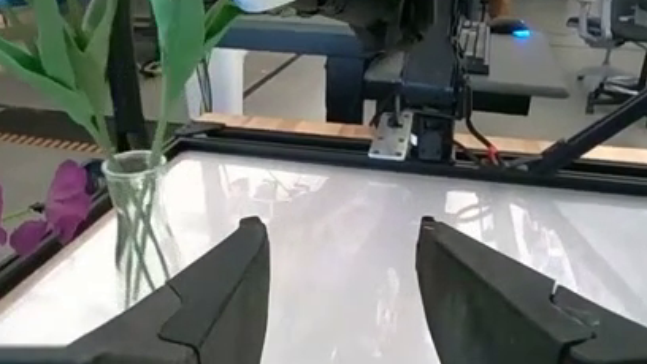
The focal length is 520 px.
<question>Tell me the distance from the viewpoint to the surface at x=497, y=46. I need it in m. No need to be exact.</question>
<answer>1.18 metres.</answer>
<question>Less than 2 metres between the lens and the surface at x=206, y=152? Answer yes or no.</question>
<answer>Yes.</answer>
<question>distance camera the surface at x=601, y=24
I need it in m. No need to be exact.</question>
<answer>3.44 metres.</answer>
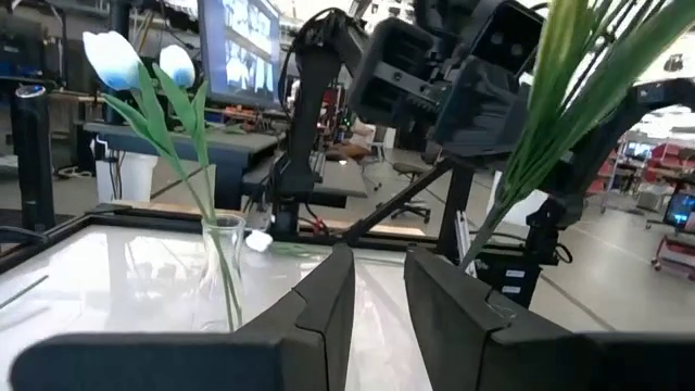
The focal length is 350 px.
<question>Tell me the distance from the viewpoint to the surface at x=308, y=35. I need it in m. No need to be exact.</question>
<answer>0.52 metres.</answer>
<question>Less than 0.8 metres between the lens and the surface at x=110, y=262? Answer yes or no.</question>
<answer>Yes.</answer>
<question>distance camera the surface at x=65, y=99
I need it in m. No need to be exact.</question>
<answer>3.63 metres.</answer>
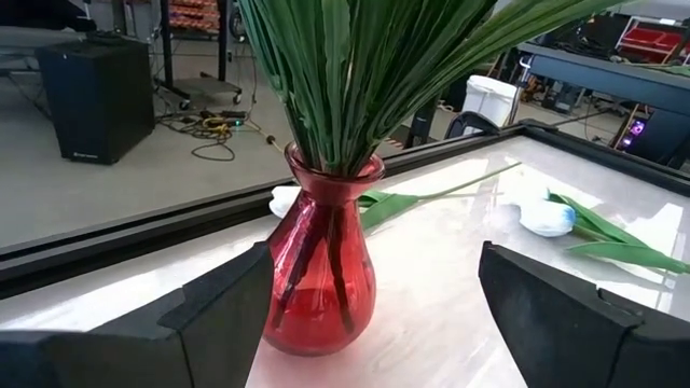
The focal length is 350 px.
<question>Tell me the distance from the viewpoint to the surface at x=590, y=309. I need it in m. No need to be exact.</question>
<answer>0.06 metres.</answer>
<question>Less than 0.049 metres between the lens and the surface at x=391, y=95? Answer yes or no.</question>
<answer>No.</answer>
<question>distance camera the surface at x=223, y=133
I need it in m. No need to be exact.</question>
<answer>2.55 metres.</answer>
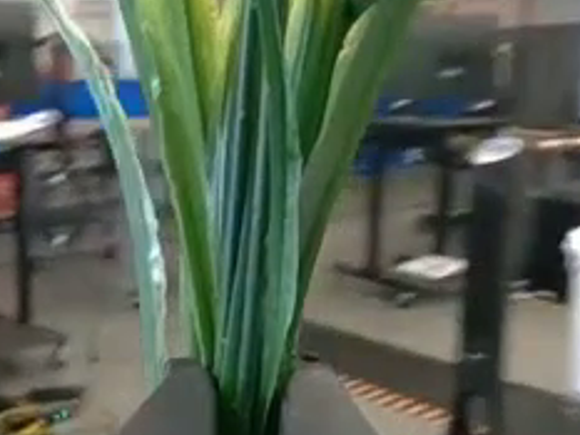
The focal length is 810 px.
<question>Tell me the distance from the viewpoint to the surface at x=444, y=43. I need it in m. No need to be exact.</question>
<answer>4.49 metres.</answer>
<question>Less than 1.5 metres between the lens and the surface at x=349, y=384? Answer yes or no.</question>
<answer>No.</answer>
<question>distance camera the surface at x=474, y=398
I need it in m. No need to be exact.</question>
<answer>2.61 metres.</answer>
